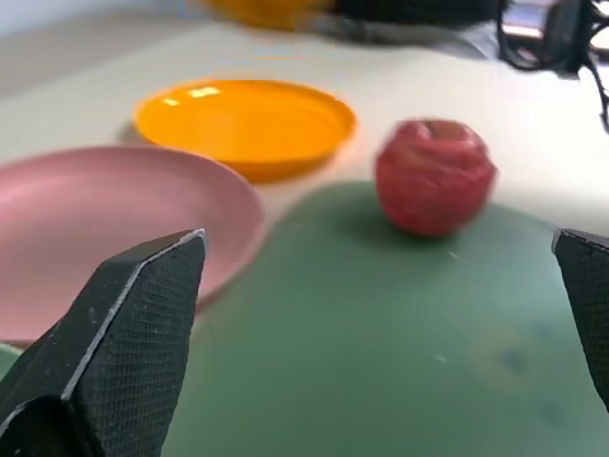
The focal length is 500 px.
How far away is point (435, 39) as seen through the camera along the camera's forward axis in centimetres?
81.8

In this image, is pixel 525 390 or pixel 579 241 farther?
pixel 525 390

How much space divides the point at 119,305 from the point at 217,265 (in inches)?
8.72

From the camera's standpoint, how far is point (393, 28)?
32.23 inches

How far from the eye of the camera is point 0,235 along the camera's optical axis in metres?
0.307

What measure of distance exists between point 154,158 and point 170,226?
2.90 inches

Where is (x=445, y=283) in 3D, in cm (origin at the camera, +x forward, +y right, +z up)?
(29.0, 8.3, -3.2)

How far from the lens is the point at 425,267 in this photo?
0.302m

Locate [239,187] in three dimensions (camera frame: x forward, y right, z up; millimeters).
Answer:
(339, -43, 28)

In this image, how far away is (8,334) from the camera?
9.26 inches

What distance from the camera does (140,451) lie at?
72 millimetres

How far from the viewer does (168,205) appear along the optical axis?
0.343 metres

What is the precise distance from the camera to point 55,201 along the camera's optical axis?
1.108 ft

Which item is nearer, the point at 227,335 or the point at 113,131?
the point at 227,335

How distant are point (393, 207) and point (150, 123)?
9.46 inches

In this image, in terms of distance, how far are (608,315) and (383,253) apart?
0.233m

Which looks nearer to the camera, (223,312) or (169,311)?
(169,311)
